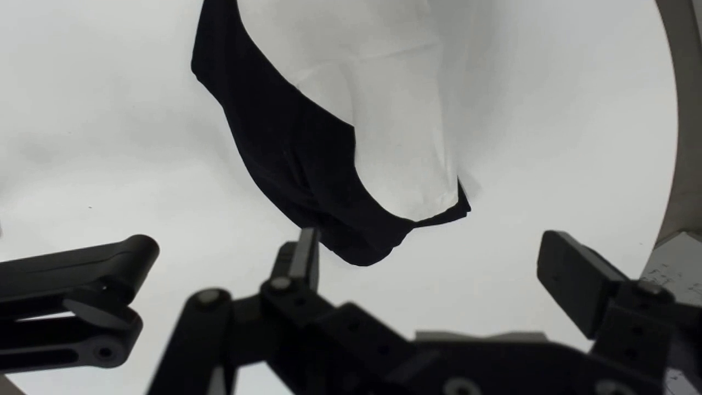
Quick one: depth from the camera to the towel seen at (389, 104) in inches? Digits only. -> 14.8
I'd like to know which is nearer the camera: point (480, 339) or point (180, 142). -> point (480, 339)
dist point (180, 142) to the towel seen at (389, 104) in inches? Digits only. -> 9.4
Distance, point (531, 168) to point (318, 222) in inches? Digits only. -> 10.2
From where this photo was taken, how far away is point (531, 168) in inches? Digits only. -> 18.6
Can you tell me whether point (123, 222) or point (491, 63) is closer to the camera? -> point (491, 63)
